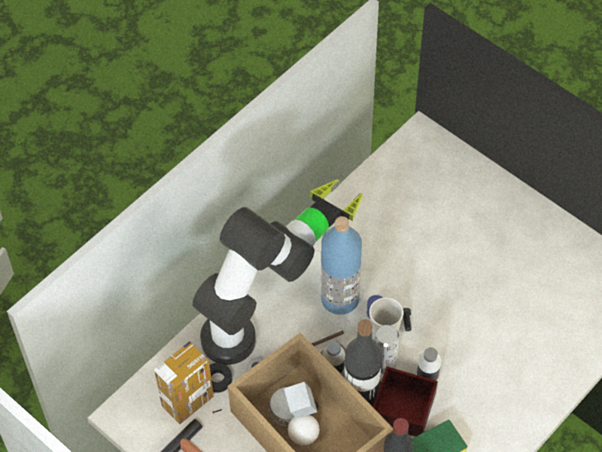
dist the can @ 387,345 to the block @ 300,400?
a: 0.07 m b: 0.10 m c: 0.23 m d: 0.15 m
c: 0.23 m
How far is the spot at pixel 39,276 away from the cup @ 385,313?
a: 1.48 m b: 4.99 m c: 2.72 m
a: 1.48 m
Tell me how far it is between the spot at pixel 129,429 and the spot at pixel 436,340.
a: 2.61 m b: 0.71 m c: 1.36 m d: 5.01 m
b: 0.71 m
The cup @ 385,313: more than 7 m from the lens or not?
a: Yes b: No
b: No
Is the can @ 387,345 out past 1 m from the camera?
a: Yes b: No
a: Yes
Now find how far the spot at pixel 383,146 is from the spot at pixel 14,366.
a: 2.58 m b: 0.71 m c: 1.35 m
c: 1.35 m
